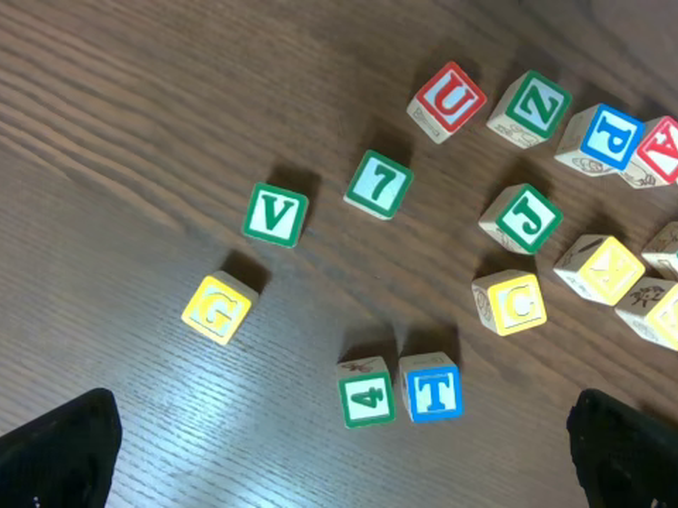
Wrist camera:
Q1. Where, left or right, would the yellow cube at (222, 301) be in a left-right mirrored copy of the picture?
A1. right

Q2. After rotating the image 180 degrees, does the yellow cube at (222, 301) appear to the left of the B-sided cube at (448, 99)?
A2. no

